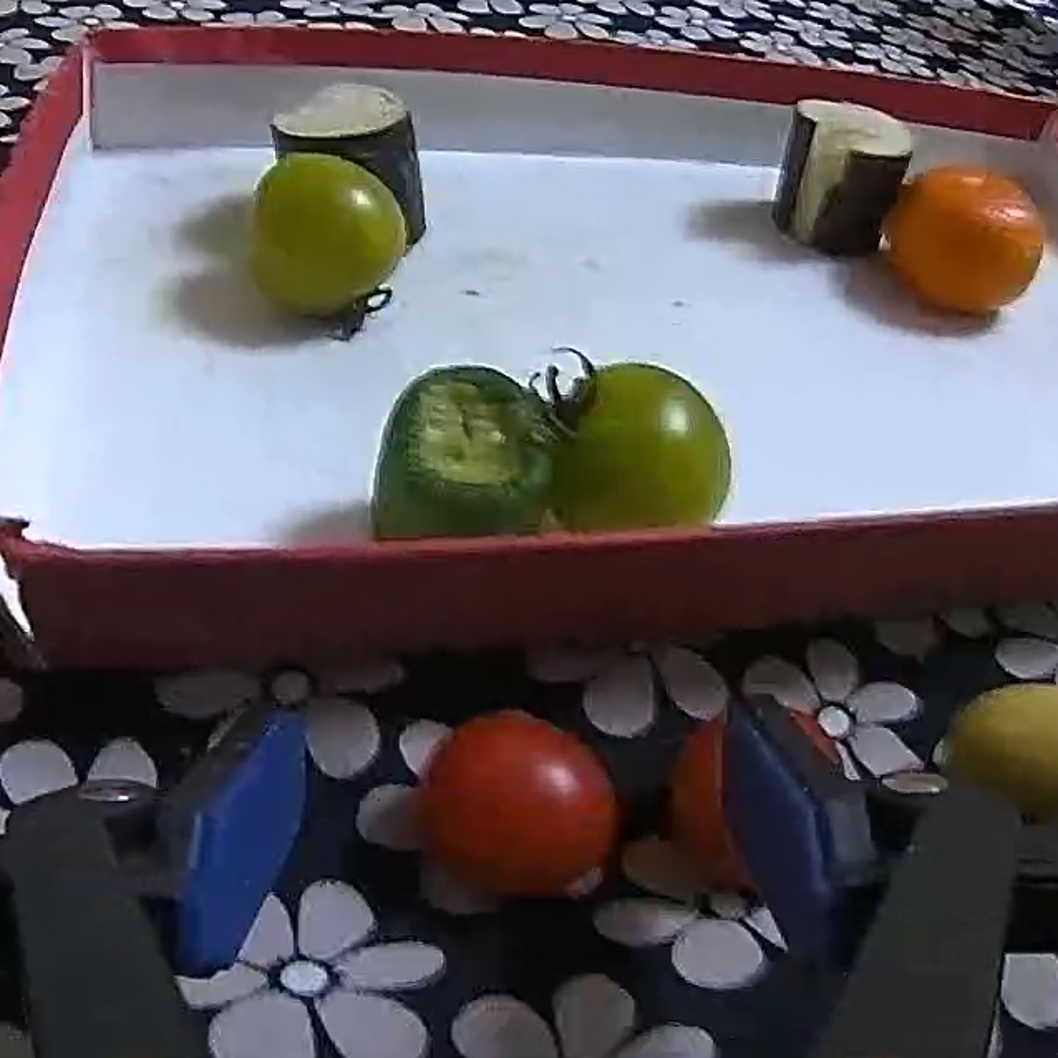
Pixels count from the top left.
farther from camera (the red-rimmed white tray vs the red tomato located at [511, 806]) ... the red-rimmed white tray
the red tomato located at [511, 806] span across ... 0.027 meters
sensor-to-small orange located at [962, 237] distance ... 0.306 meters
